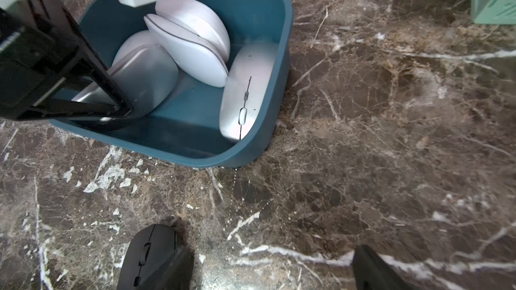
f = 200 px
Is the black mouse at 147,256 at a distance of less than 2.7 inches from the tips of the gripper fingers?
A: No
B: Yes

A

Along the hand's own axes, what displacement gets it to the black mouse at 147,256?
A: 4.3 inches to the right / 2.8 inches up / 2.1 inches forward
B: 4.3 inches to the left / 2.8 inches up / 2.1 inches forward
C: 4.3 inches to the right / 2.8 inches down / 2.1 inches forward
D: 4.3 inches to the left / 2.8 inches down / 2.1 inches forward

D

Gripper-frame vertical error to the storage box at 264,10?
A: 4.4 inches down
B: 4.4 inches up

B

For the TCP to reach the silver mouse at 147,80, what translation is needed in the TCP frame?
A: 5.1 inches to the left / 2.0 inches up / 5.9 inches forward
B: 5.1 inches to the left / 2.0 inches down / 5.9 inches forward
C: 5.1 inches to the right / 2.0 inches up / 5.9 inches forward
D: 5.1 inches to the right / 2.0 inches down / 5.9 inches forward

A

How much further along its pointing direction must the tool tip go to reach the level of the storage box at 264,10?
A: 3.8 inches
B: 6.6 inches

B

